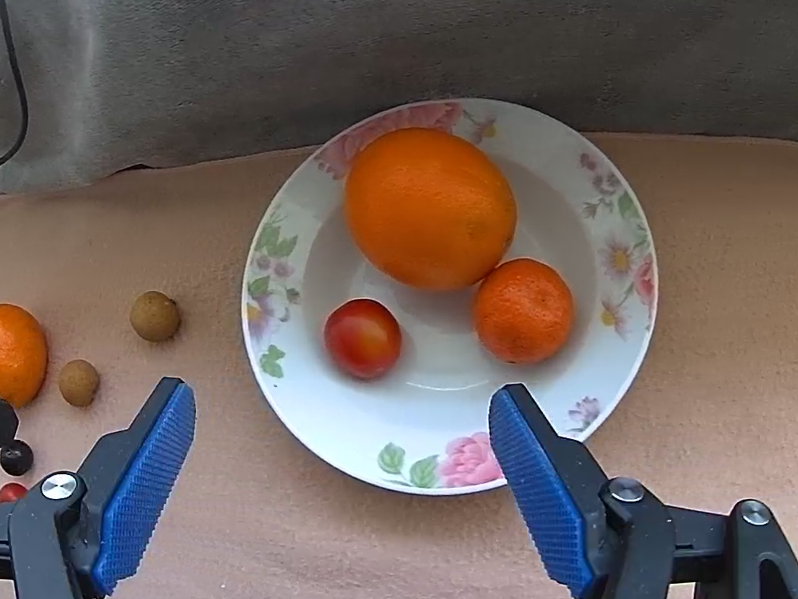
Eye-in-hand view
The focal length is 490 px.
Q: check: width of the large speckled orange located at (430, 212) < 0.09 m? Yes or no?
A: yes
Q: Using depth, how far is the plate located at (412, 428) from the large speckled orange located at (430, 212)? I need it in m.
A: 0.084 m
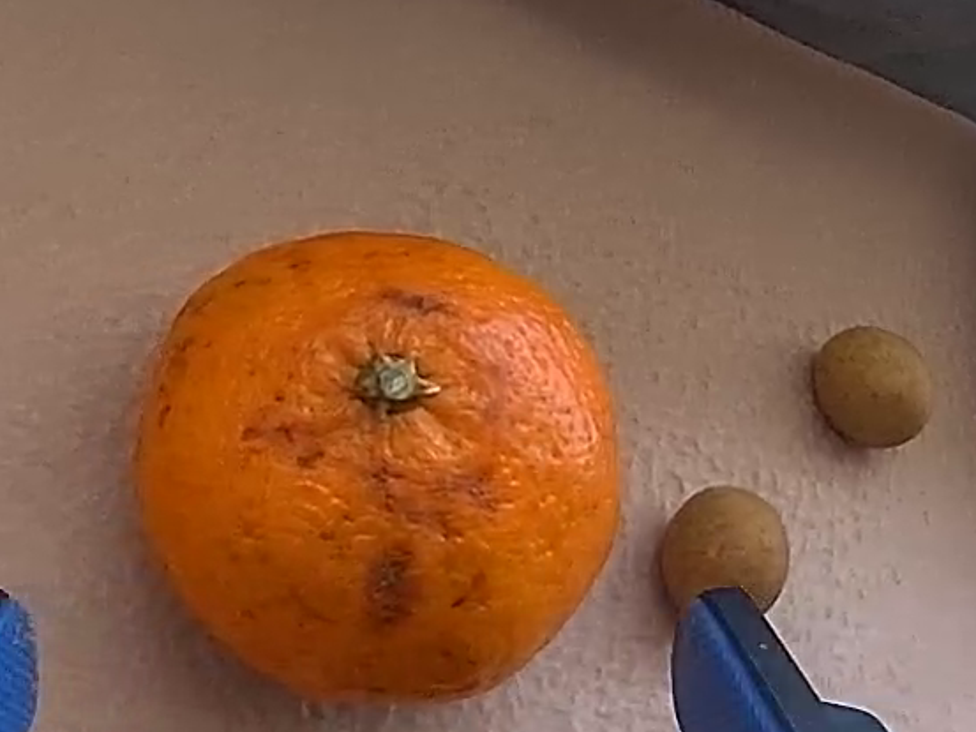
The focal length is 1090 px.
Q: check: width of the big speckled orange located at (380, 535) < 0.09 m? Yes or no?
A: yes
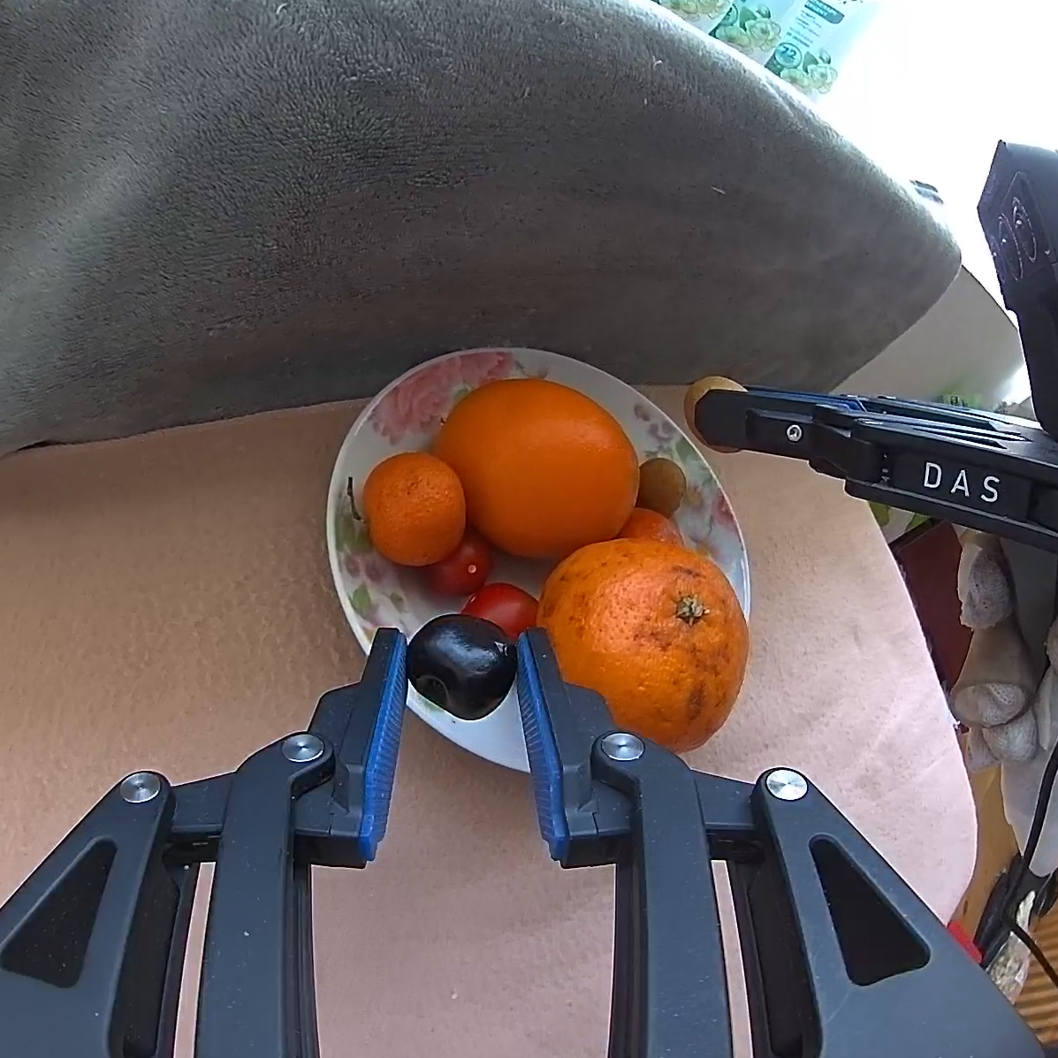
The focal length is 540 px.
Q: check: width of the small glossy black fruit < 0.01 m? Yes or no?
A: no
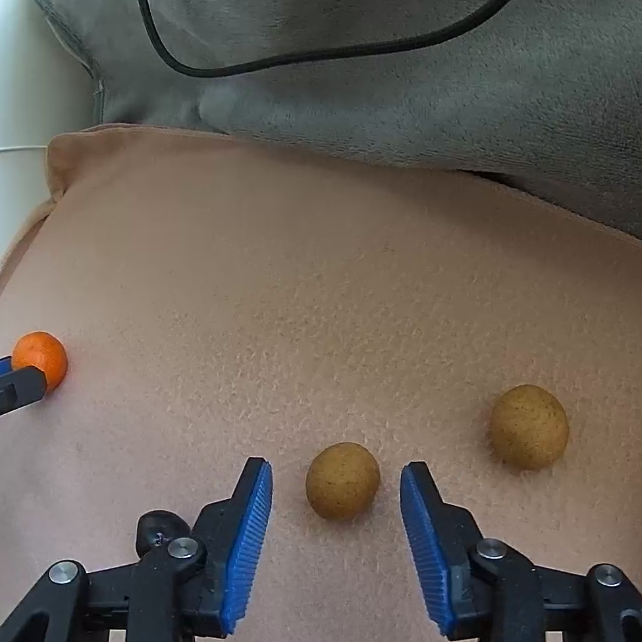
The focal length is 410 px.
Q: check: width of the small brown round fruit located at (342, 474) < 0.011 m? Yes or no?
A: no
